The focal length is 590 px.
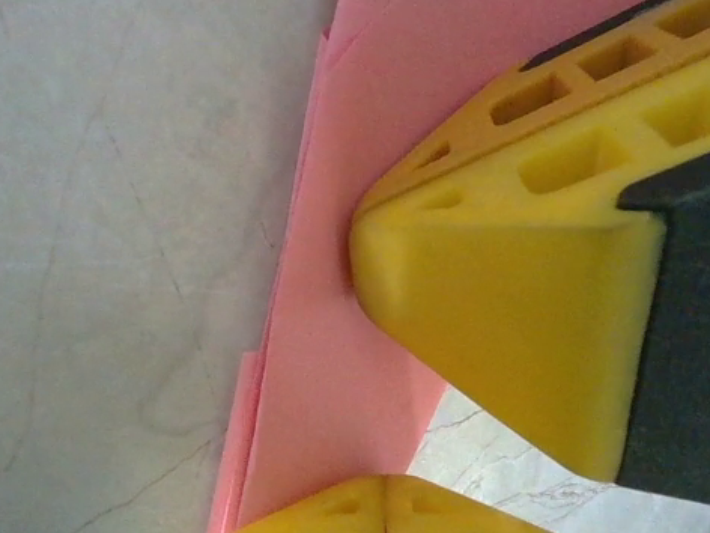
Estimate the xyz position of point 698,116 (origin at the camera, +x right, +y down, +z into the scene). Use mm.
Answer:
(36, -16, 60)

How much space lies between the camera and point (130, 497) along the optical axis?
6.9 centimetres

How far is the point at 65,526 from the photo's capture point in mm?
64

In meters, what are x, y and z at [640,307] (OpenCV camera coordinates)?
(0.026, 0.004, 0.052)

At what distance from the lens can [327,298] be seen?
8.1 centimetres

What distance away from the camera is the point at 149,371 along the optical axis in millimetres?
67

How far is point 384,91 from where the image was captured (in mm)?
79

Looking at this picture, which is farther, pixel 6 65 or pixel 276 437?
pixel 276 437

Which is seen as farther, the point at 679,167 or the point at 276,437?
the point at 276,437

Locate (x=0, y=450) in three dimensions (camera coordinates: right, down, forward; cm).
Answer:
(-3.5, 1.8, 5.9)

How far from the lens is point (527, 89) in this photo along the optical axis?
82mm

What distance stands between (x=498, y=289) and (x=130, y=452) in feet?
0.149

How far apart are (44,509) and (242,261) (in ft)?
0.112

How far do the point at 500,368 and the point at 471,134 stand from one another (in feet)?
0.101

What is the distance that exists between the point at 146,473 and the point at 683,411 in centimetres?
6.0

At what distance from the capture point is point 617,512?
17.6cm

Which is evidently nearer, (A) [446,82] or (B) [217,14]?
(B) [217,14]

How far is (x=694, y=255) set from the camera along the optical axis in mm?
49

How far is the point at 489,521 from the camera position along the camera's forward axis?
72 mm

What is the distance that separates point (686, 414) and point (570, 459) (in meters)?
0.014

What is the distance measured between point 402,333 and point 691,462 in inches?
1.43
